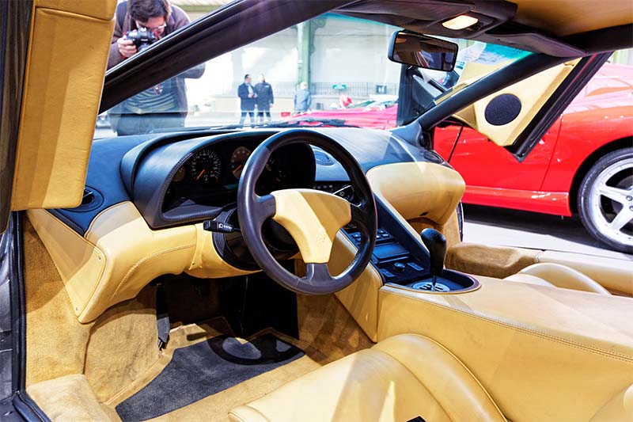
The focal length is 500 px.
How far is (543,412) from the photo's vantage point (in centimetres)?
110

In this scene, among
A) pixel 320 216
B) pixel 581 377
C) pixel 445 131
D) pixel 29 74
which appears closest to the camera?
pixel 29 74

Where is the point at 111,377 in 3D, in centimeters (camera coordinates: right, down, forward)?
(-71, 57, 172)

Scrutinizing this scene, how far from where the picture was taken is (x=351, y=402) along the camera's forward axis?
1.03m

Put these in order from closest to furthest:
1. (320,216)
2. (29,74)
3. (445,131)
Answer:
1. (29,74)
2. (320,216)
3. (445,131)

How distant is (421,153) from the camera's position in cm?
244

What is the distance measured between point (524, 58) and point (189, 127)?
4.45ft

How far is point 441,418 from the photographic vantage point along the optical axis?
111 centimetres

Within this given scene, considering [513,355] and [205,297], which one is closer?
[513,355]

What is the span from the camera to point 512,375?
3.76 feet

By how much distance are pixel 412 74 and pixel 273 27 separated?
1.71m

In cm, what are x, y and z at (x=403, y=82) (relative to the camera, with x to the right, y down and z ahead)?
(45, -67, 261)

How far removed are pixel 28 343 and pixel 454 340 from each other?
47.8 inches

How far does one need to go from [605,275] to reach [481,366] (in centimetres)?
85

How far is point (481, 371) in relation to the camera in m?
1.20

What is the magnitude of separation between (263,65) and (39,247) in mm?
3896

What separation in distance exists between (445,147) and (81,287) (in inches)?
123

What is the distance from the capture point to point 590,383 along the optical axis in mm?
1041

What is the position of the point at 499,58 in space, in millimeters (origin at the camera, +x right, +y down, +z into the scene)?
(696, -577, 1892)

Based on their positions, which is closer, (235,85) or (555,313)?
(555,313)

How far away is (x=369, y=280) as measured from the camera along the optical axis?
157 cm

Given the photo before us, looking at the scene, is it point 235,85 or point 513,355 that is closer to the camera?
point 513,355

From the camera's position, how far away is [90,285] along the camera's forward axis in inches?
57.5
